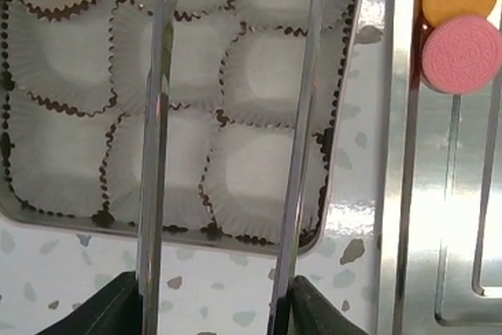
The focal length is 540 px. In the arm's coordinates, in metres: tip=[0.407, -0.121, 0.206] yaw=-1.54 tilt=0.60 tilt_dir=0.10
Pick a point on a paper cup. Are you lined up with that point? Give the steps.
Paper cup: at (59, 148)
Where the gripper would land if it went straight down: (240, 160)
Offset right in the image ≈ -0.111 m
Offset up in the image ≈ 0.005 m
Image right, in the arm's axes = (cos(yaw), sin(yaw)) = (cos(-1.54), sin(-1.54)) = (0.031, -1.000)
Image up, in the arm's axes = (-sin(yaw), cos(yaw)) = (1.000, 0.031)
Move = offset right * image right + offset up * image up = -0.111 * (0.031, -1.000) + 0.005 * (1.000, 0.031) = (0.002, 0.111) m
Target = tip + move = (0.407, -0.121) + (0.002, 0.111) = (0.409, -0.010) m
Length of the move = sqrt(0.002^2 + 0.111^2) = 0.111 m
Lined up (within 0.02 m)? 0.111 >= 0.02, so no
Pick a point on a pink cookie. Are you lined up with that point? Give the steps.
Pink cookie: at (461, 59)
Where the gripper would land if it went straight down: (240, 160)
Offset right in the image ≈ 0.124 m
Offset up in the image ≈ 0.061 m
Image right, in the arm's axes = (cos(yaw), sin(yaw)) = (cos(-1.54), sin(-1.54)) = (0.031, -1.000)
Image up, in the arm's axes = (-sin(yaw), cos(yaw)) = (1.000, 0.031)
Move = offset right * image right + offset up * image up = 0.124 * (0.031, -1.000) + 0.061 * (1.000, 0.031) = (0.065, -0.122) m
Target = tip + move = (0.407, -0.121) + (0.065, -0.122) = (0.472, -0.243) m
Length of the move = sqrt(0.065^2 + (-0.122)^2) = 0.138 m
Lined up (within 0.02 m)? 0.138 >= 0.02, so no
